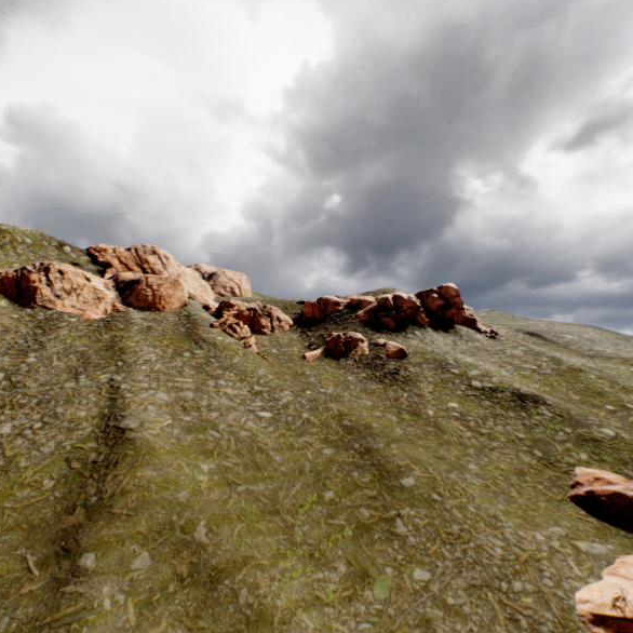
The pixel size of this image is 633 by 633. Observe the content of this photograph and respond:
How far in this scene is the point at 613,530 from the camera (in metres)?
23.8

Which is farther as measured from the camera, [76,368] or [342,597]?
[76,368]

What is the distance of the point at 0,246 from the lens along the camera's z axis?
190ft

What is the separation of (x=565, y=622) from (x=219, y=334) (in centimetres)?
4294

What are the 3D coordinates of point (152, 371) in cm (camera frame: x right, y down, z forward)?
(-1747, 594, 3714)

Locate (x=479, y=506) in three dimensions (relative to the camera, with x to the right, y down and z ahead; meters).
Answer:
(11.70, 13.69, 24.36)

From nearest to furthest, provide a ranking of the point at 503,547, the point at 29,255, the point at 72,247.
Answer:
the point at 503,547 < the point at 29,255 < the point at 72,247

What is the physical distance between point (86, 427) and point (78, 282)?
31.7m

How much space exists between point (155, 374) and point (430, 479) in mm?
28582

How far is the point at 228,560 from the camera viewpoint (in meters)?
19.7

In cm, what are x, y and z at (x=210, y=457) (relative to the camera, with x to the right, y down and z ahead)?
(-839, 1123, 2725)

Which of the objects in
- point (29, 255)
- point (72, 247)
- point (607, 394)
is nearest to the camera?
point (607, 394)

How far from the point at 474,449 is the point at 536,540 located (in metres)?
9.60

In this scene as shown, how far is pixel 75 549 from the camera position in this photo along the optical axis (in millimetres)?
19088

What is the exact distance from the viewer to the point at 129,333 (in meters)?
44.3

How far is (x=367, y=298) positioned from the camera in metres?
60.3

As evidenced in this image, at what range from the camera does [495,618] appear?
57.1 ft

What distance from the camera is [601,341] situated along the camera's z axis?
71.7 m

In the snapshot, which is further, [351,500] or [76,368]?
[76,368]

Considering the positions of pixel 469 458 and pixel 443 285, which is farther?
pixel 443 285

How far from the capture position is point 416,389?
40661 millimetres

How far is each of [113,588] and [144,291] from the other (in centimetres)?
4366

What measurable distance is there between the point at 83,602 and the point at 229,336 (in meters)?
34.1
